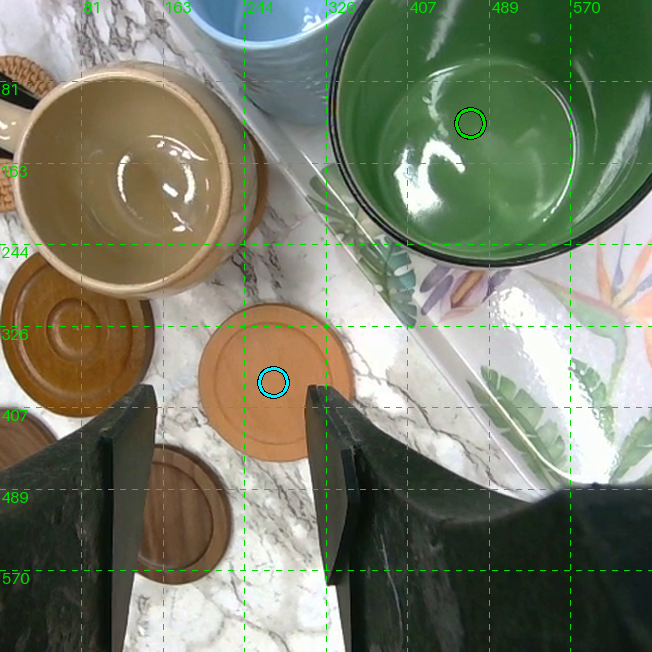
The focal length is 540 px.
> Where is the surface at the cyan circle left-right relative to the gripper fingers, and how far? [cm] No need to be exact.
Right 2 cm.
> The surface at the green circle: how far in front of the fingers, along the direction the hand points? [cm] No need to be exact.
15 cm.
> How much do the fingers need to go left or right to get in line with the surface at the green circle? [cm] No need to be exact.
Right 11 cm.
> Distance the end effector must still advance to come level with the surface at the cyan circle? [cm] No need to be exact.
9 cm.
